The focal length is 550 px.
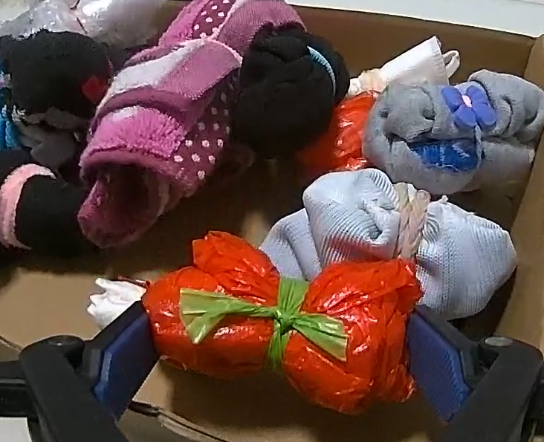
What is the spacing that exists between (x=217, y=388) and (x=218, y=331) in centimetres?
5.9

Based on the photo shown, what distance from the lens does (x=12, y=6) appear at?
0.50 m

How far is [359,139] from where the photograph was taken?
0.20 m

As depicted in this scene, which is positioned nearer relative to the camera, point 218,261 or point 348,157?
point 218,261

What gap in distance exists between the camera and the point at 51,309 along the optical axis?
0.21m

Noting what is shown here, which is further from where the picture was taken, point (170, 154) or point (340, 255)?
point (170, 154)

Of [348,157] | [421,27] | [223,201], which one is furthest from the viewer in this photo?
[421,27]

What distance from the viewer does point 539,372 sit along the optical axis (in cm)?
8.4

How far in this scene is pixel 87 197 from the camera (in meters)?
0.19

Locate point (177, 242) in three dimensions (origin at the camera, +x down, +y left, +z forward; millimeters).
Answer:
(9, 39, 224)

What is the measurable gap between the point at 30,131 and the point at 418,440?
204mm

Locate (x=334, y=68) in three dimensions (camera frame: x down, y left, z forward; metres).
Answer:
(-0.058, -0.024, 0.207)

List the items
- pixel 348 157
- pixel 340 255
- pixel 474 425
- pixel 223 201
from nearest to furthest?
pixel 474 425 < pixel 340 255 < pixel 348 157 < pixel 223 201

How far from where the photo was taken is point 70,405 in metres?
0.08

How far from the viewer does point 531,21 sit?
35.7cm

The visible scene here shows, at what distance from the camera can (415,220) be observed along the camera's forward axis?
159 millimetres

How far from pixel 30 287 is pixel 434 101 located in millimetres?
173

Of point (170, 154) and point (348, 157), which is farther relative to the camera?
point (348, 157)

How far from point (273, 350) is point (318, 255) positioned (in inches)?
1.85

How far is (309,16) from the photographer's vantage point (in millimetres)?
283

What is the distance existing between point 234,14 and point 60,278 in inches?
5.37

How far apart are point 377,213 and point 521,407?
88mm

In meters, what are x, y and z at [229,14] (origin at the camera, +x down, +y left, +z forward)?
(-0.093, 0.020, 0.238)
